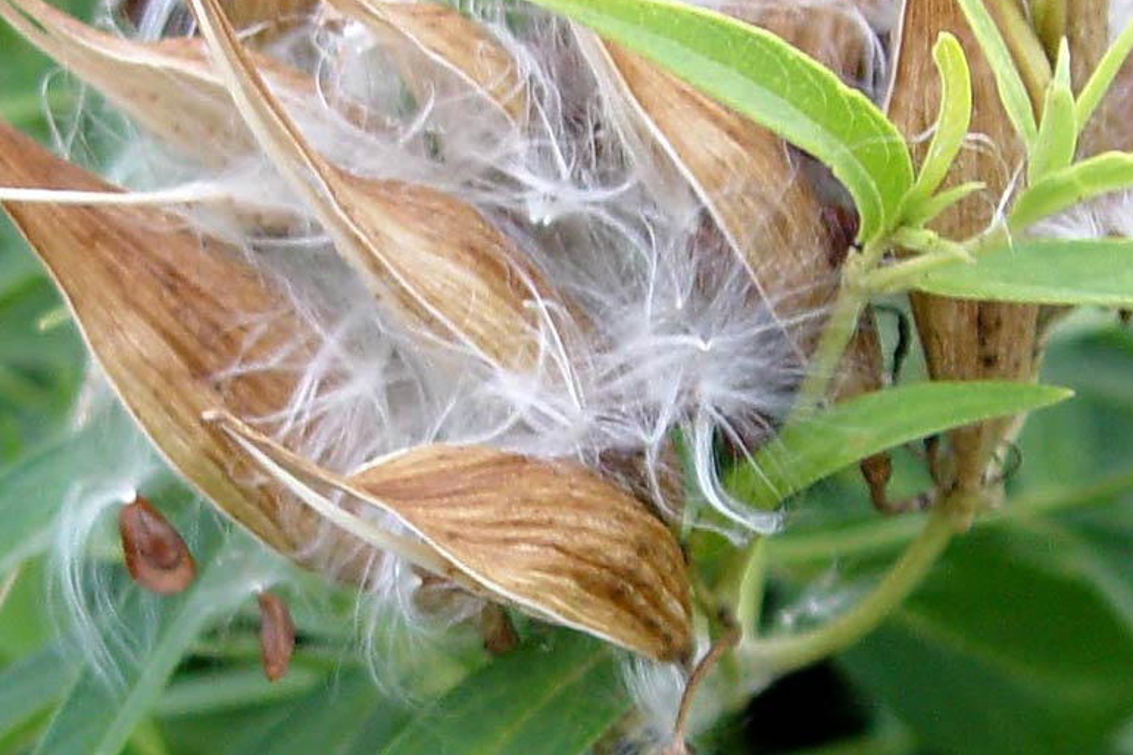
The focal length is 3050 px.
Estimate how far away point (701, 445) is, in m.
0.30
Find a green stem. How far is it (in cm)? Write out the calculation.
Location: (857, 612)
Edges: (755, 680), (964, 526)
Span in the image = √((964 - 755)² + (680 - 526)²) = 260 px
Real span ≈ 2.8 cm
Depth = focal length · real span / span in the image = 3050 · 2.8 / 260 = 32.8 cm
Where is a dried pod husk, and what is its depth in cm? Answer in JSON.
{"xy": [991, 130], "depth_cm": 29.0}
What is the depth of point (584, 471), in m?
0.29
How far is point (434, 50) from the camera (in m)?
0.30
